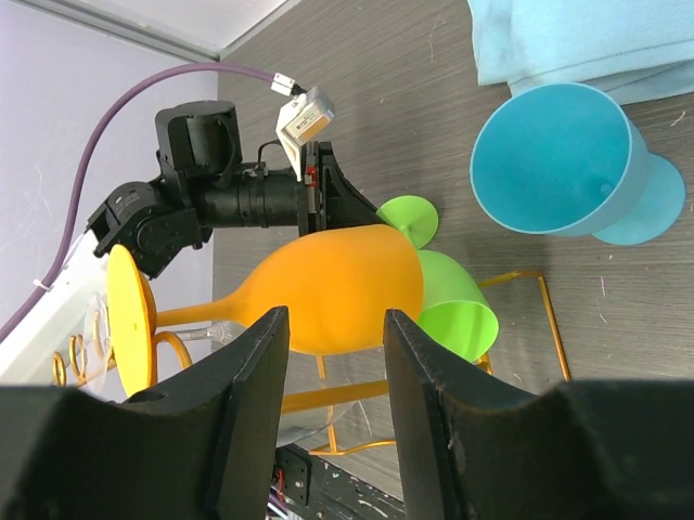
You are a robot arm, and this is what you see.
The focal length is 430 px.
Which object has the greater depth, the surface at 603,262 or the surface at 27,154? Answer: surface at 27,154
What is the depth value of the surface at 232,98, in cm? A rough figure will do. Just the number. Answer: 84
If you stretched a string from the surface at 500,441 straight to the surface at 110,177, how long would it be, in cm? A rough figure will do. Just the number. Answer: 90
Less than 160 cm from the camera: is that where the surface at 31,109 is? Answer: yep
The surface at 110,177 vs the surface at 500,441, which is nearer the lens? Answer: surface at 500,441
